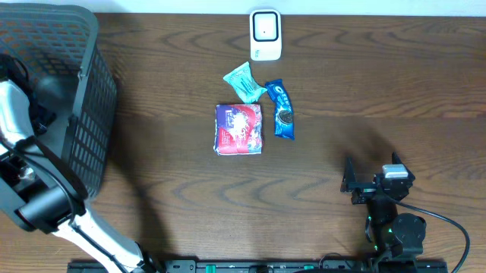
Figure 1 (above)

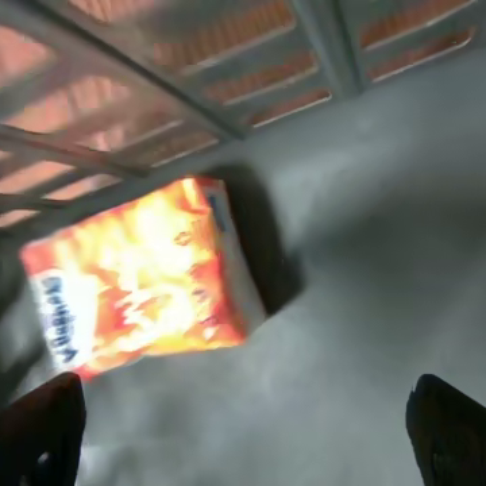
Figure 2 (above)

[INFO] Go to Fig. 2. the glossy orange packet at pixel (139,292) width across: 0.048 metres
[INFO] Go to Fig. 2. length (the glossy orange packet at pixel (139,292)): 0.075 metres
